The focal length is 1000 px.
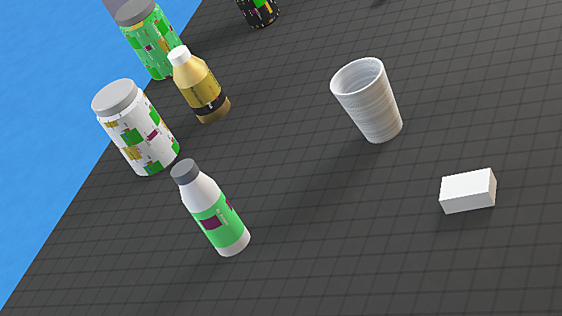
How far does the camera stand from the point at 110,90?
1339 mm

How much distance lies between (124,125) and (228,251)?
264 millimetres

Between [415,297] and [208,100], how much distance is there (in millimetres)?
519

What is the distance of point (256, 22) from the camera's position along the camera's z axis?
1546 millimetres

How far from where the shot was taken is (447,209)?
1.042 metres

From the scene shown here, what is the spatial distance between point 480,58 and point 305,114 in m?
0.239

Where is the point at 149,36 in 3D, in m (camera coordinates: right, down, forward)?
(-0.199, -0.184, 1.520)

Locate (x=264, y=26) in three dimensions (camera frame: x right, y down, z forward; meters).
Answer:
(-0.025, -0.204, 1.549)

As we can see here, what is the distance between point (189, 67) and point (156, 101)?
0.606 feet

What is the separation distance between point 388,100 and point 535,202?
9.31 inches

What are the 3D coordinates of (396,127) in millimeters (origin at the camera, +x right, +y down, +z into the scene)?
(137, -36, 1187)

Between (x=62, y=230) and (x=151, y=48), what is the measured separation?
325 mm

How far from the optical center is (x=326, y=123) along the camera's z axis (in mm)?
1278

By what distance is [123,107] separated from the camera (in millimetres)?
1310

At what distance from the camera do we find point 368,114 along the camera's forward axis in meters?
1.161

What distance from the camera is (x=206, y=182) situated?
43.99 inches

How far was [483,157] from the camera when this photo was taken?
1089 millimetres

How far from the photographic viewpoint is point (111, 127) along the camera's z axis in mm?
1324
